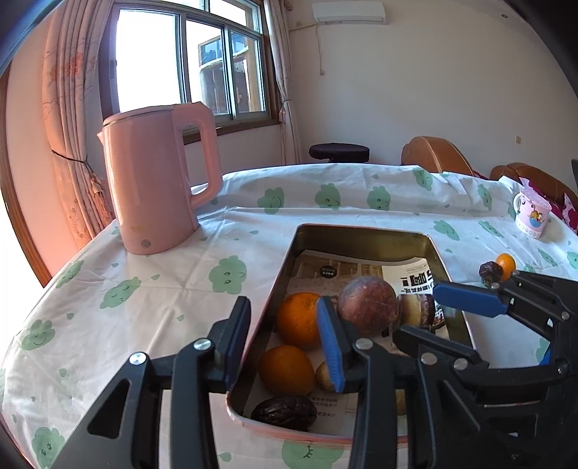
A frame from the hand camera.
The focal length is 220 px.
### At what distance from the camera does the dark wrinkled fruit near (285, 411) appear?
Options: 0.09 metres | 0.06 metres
0.09 metres

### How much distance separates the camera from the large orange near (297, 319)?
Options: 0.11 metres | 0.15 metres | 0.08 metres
0.15 metres

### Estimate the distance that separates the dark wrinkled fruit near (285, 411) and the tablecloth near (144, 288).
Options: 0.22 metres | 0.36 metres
0.22 metres

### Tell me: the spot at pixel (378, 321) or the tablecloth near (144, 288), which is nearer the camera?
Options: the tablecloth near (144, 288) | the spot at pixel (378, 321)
the spot at pixel (378, 321)

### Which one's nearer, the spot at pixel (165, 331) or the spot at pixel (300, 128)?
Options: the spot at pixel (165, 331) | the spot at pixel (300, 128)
the spot at pixel (165, 331)

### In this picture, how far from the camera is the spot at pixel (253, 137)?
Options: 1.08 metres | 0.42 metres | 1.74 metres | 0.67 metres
1.74 metres

